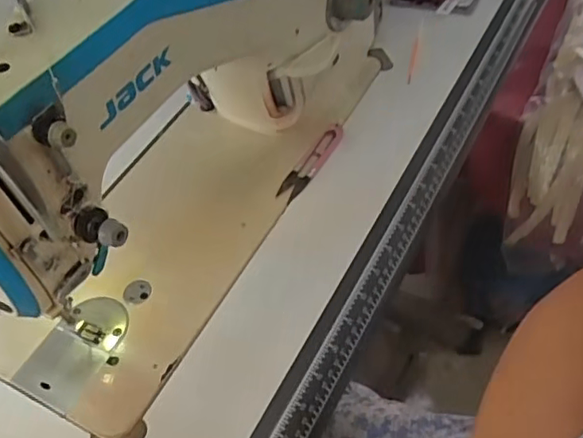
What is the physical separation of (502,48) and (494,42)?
0.44 inches

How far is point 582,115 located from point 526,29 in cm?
19.1

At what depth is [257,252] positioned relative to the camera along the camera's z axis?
51.4 cm

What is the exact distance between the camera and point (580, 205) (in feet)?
2.517

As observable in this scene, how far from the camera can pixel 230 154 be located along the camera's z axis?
0.596 m

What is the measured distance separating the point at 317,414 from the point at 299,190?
21.0 cm

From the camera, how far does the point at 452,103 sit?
58.6 cm

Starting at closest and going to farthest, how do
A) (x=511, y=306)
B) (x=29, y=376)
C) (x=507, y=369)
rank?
(x=507, y=369)
(x=29, y=376)
(x=511, y=306)

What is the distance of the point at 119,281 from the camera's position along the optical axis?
51.2 centimetres

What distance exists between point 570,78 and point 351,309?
57.4 cm

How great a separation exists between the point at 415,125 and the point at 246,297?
0.262 meters

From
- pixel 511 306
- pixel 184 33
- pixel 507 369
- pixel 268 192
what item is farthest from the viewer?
pixel 511 306

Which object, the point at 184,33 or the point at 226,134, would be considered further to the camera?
the point at 226,134

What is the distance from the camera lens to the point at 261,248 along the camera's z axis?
51.6 centimetres

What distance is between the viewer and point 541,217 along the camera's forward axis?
0.804m

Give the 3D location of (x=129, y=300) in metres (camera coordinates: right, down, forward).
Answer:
(-0.139, 0.070, 0.506)

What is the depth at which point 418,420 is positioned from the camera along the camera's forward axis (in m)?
0.561

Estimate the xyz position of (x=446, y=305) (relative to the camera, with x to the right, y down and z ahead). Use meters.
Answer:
(0.306, 0.171, 1.165)

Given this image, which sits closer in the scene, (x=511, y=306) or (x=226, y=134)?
(x=226, y=134)

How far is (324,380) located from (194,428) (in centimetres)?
10.1

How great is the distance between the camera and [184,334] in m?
0.474

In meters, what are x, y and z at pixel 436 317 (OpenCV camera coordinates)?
(0.288, 0.196, 1.173)

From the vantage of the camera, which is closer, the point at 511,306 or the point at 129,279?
the point at 129,279
